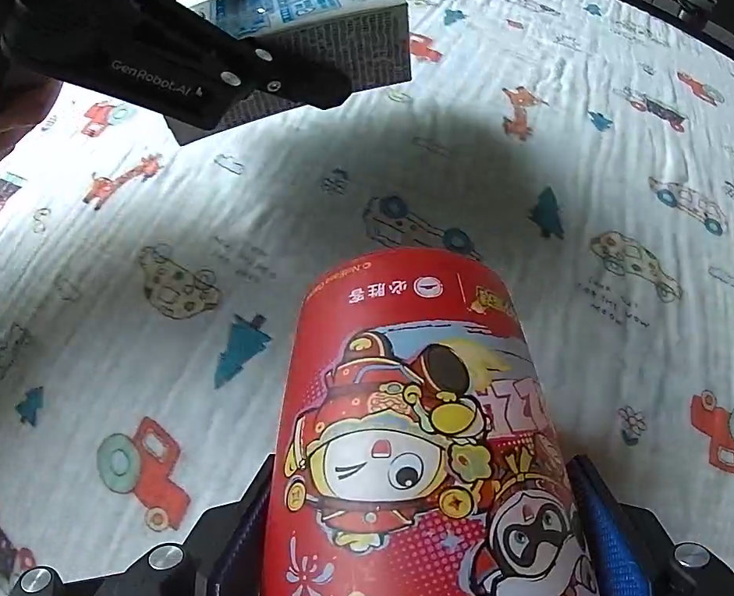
The point at x=632, y=164 lies at a distance from the red cup at pixel x=427, y=512 of about 24.3cm.
The distance between the lens and the red cup at pixel x=427, y=512 is 7.1cm.
A string stretched from the point at x=103, y=48 to the point at x=640, y=299 would measure 22.6cm.
Of the point at x=147, y=168 and the point at x=249, y=388, nearest the camera position is the point at x=249, y=388.
